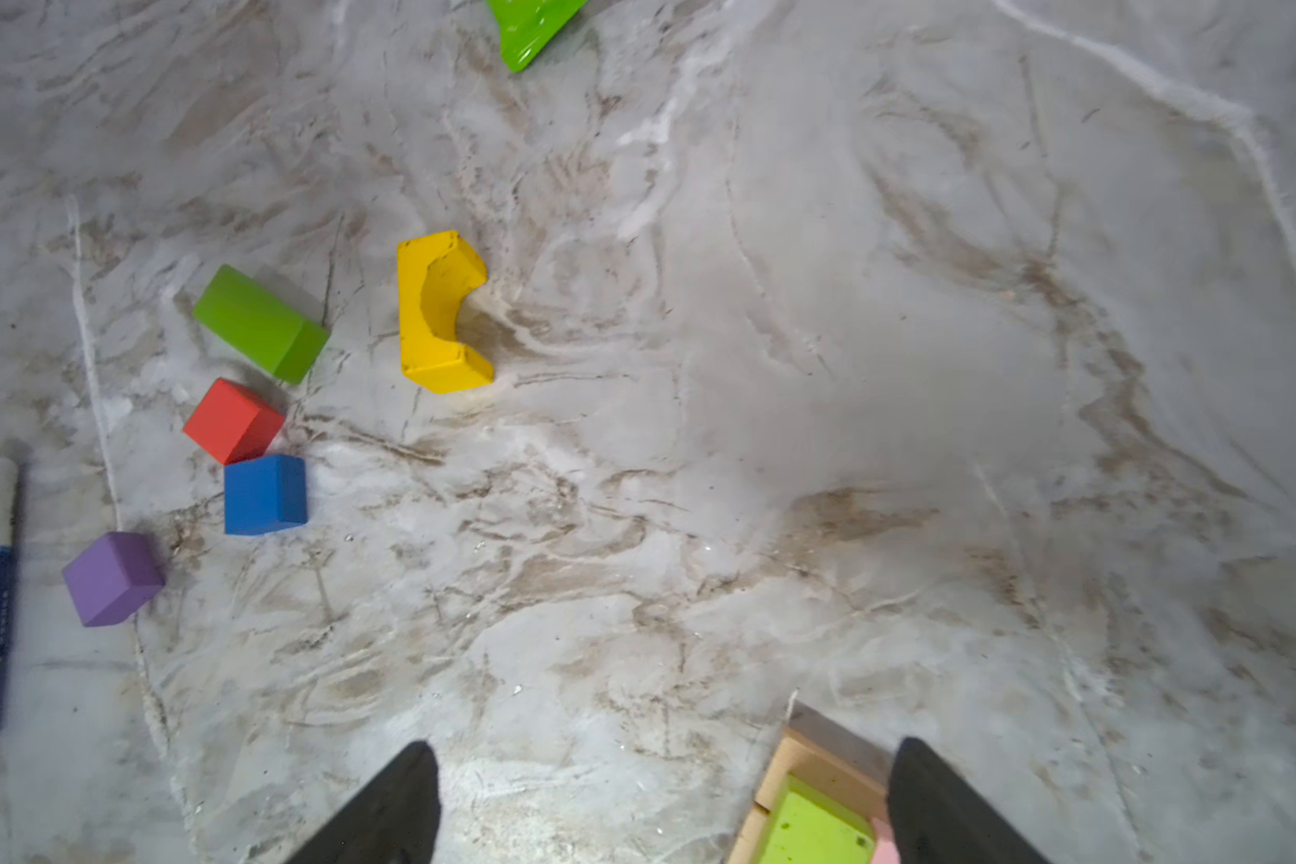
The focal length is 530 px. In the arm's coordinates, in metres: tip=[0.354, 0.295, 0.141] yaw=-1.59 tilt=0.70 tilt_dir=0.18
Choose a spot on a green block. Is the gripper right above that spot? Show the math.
Green block: pixel (245, 315)
Where the gripper would land: (711, 669)
Offset right in the image ≈ -0.217 m
Offset up in the image ≈ 0.151 m
Image right, in the arm's axes = (cos(yaw), sin(yaw)) = (cos(-1.59), sin(-1.59)) = (-0.019, -1.000)
Image up, in the arm's axes = (-sin(yaw), cos(yaw)) = (1.000, -0.019)
Move = offset right * image right + offset up * image up = -0.217 * (-0.019, -1.000) + 0.151 * (1.000, -0.019) = (0.155, 0.214) m
Target = tip + move = (0.354, 0.295) + (0.155, 0.214) = (0.509, 0.509) m
Distance to move = sqrt(0.155^2 + 0.214^2) = 0.264 m
Lined up (within 0.02 m)? 0.264 >= 0.02, so no
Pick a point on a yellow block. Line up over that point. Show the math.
Yellow block: pixel (443, 269)
Where the gripper would land: (711, 669)
Offset right in the image ≈ -0.111 m
Offset up in the image ≈ 0.159 m
Image right, in the arm's axes = (cos(yaw), sin(yaw)) = (cos(-1.59), sin(-1.59)) = (-0.019, -1.000)
Image up, in the arm's axes = (-sin(yaw), cos(yaw)) = (1.000, -0.019)
Move = offset right * image right + offset up * image up = -0.111 * (-0.019, -1.000) + 0.159 * (1.000, -0.019) = (0.161, 0.108) m
Target = tip + move = (0.354, 0.295) + (0.161, 0.108) = (0.515, 0.403) m
Distance to move = sqrt(0.161^2 + 0.108^2) = 0.194 m
Lined up before moving (within 0.02 m)? 0.194 >= 0.02, so no
